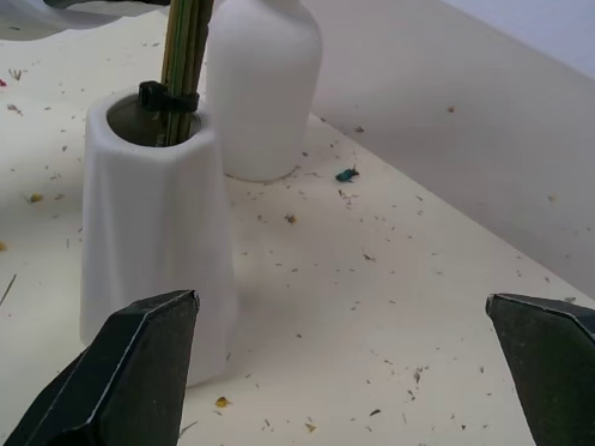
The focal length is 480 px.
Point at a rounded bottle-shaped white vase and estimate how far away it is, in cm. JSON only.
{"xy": [265, 42], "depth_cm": 28.5}
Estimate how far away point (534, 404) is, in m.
0.088
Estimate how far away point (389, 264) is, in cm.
34.0
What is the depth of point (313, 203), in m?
0.362
